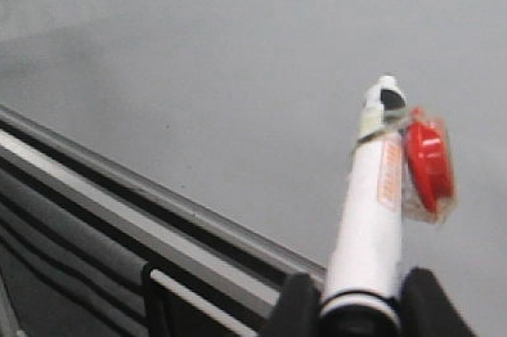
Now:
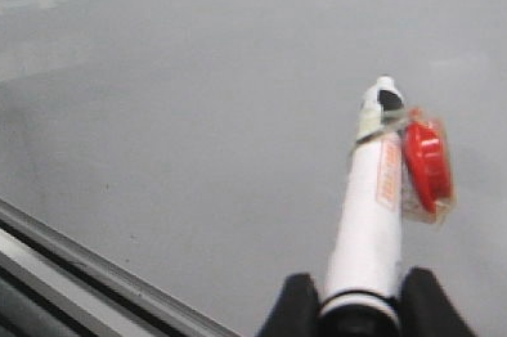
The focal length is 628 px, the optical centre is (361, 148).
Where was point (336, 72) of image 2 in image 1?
[365, 42]
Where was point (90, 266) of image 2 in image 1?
[149, 193]
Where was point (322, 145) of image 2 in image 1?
[352, 97]
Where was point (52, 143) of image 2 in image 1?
[116, 89]
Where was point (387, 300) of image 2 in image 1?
on the gripper
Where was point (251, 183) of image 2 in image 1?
[293, 125]
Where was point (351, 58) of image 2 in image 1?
[378, 31]
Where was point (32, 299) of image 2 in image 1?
[89, 222]
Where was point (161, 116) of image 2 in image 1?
[218, 70]
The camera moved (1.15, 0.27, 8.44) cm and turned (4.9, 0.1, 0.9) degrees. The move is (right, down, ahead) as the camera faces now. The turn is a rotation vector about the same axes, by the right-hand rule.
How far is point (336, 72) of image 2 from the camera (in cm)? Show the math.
Match in image 1: (365, 42)
Lens distortion: small
Without the rotation = (365, 42) rotated by (-4.9, -0.1, -0.9) degrees = (363, 97)
Parallax in x = 363 - 336 = 27 px
Pixels from centre = 363 - 361 = 2 px
Depth = (focal length * move right - pixels from centre * move ahead) / parallax = (628 * 1.15 - 2 * 8.44) / 27 = (722.2 - 16.88) / 27 = 705.32 / 27 = 26.1 cm
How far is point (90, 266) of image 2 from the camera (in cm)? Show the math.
Match in image 1: (149, 193)
Lens distortion: small
Without the rotation = (149, 193) rotated by (-4.9, -0.1, -0.9) degrees = (147, 251)
Parallax in x = 147 - 90 = 57 px
Pixels from centre = 147 - 361 = -214 px
Depth = (focal length * move right - pixels from centre * move ahead) / parallax = (628 * 1.15 - (-214) * 8.44) / 57 = (722.2 - (-1806.16)) / 57 = 2528.36 / 57 = 44.4 cm
